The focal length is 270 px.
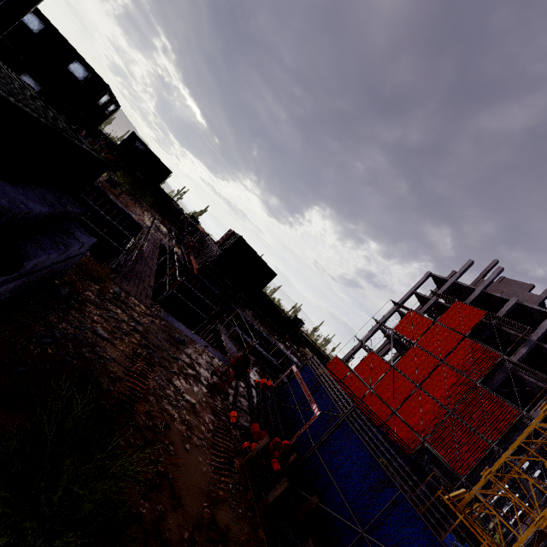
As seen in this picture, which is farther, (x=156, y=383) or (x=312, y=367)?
(x=312, y=367)

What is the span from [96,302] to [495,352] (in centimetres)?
3611

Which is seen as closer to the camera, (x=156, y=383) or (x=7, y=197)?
(x=7, y=197)

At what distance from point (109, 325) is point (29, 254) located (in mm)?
2927

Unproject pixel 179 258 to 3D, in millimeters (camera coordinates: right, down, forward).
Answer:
(-7496, -1198, 21906)

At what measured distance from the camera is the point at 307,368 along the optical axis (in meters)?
11.0

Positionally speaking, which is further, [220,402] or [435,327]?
[435,327]

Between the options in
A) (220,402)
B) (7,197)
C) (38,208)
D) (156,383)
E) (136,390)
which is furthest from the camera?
(220,402)

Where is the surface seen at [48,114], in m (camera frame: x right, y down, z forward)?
(-4.41, -3.12, 5.35)

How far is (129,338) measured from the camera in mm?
6727

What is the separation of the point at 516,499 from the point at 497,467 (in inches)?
63.3

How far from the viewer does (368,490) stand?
5922mm

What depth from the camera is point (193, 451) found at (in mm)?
5367

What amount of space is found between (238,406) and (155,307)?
174 inches

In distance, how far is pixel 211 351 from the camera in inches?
419

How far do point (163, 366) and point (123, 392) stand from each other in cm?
199

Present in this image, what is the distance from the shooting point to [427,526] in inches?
195

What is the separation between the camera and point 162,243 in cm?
2131

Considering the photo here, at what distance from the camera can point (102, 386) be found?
15.4 feet

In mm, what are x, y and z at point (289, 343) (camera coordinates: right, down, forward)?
(2014, 8874, 34844)

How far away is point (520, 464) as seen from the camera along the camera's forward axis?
16281mm

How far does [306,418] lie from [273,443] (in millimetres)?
1615

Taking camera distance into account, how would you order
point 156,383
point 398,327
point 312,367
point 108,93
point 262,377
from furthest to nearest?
point 398,327 → point 108,93 → point 262,377 → point 312,367 → point 156,383
